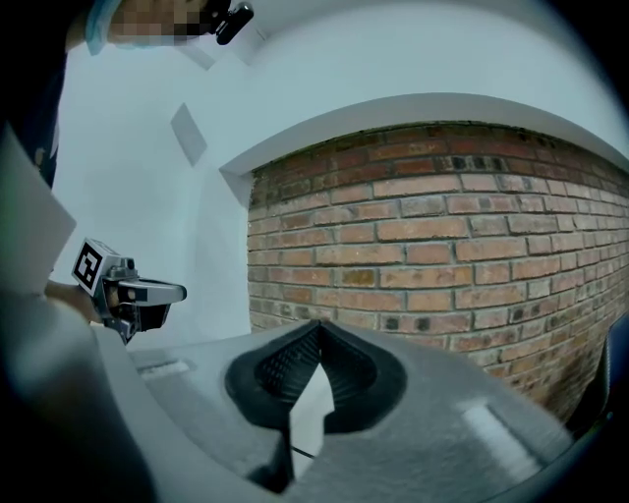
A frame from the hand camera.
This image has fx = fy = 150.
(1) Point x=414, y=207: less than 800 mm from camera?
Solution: Yes
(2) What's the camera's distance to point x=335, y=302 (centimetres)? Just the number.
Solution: 40.3
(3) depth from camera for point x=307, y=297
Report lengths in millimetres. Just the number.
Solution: 442
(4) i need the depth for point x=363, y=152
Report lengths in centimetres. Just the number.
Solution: 39.8
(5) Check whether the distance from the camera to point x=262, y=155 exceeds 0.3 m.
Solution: Yes
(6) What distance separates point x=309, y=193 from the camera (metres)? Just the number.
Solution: 0.468
